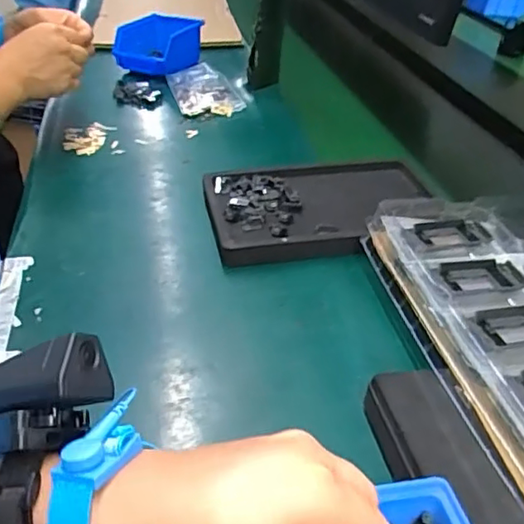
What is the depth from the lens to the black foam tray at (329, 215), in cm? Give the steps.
Edge pixels: (209, 219), (429, 194)
True span across the line of sight: about 23.8 cm
Span in pixels = sqrt((429 - 209)^2 + (219 - 194)^2) = 221 px
Focal length: about 580 px
Depth = focal length * true span / span in pixels = 580 * 23.8 / 221 = 62.5 cm
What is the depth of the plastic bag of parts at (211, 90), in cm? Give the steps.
Edge pixels: (178, 110), (234, 84)
True span across the line of sight: about 9.7 cm
Span in pixels = sqrt((234 - 178)^2 + (110 - 84)^2) = 62 px
Depth = focal length * true span / span in pixels = 580 * 9.7 / 62 = 90.7 cm
